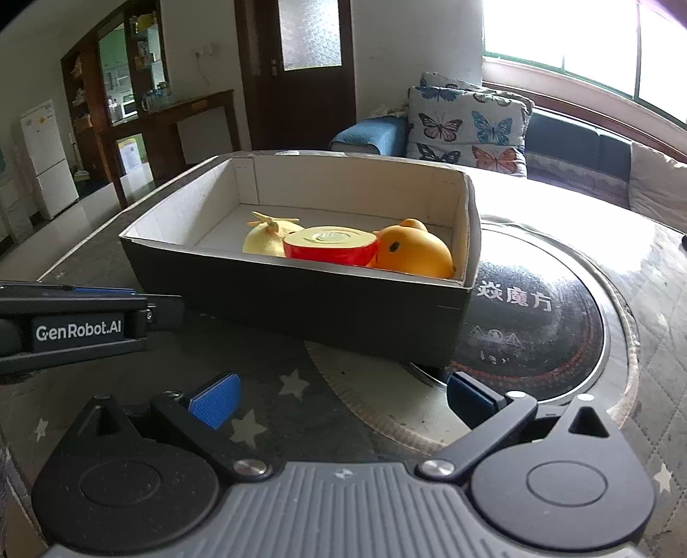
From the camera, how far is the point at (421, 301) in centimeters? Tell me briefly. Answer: The distance from the camera to the point at (421, 301) is 16.5 centimeters.
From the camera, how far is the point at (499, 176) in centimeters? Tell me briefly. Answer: The distance from the camera to the point at (499, 176) is 46.7 centimeters.
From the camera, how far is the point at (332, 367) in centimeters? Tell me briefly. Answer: The distance from the camera to the point at (332, 367) is 20.4 centimeters.
